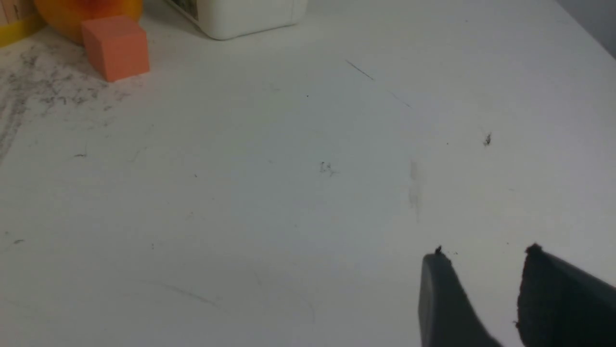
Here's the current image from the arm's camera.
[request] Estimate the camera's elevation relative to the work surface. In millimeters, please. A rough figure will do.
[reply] 209
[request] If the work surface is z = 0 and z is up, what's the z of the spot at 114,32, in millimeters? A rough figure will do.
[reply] 35
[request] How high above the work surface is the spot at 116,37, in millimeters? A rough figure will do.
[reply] 35
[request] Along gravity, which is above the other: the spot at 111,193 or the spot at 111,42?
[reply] spot at 111,42
